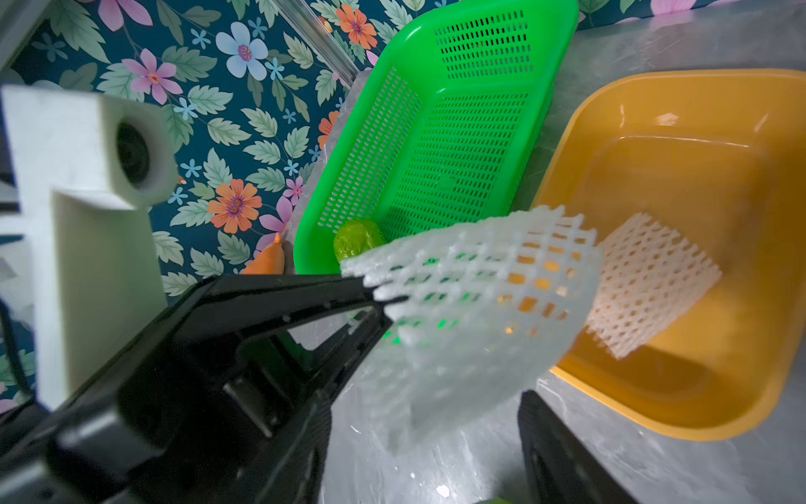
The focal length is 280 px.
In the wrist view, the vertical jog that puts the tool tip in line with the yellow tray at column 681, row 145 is 4.8cm up.
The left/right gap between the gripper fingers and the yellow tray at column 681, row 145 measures 24.2cm to the right.
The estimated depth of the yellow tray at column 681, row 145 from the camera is 26.0cm.
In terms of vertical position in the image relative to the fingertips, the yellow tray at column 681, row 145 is further up.
